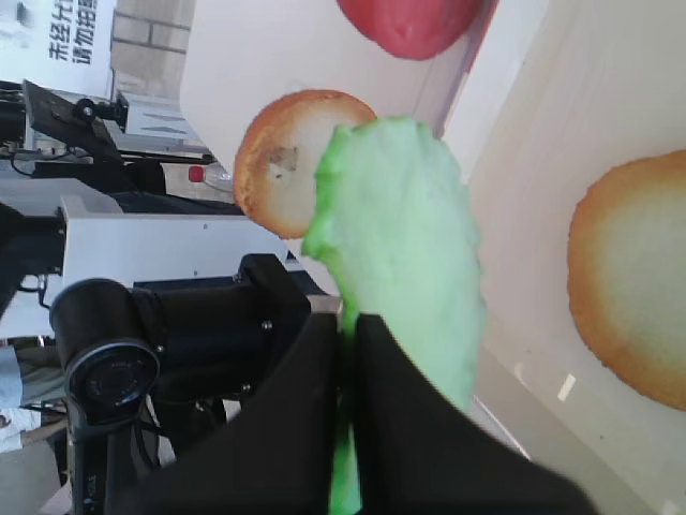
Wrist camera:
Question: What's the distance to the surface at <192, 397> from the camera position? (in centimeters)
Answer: about 44.5cm

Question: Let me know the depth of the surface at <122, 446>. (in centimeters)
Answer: about 43.6cm

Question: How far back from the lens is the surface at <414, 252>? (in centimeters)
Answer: about 14.8cm

